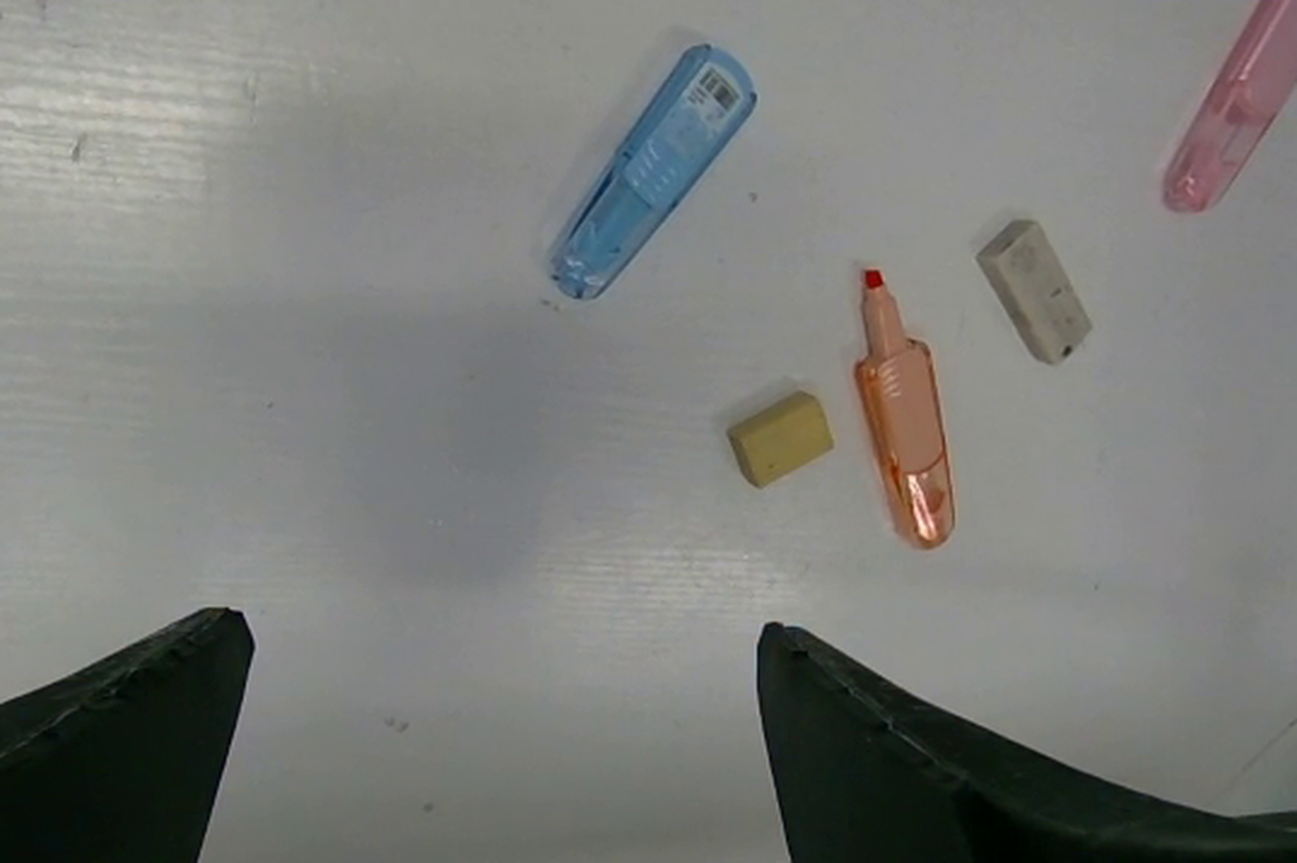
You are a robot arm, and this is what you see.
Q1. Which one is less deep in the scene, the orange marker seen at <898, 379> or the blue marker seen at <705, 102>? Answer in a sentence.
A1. Of the orange marker seen at <898, 379> and the blue marker seen at <705, 102>, nearest the camera position is the blue marker.

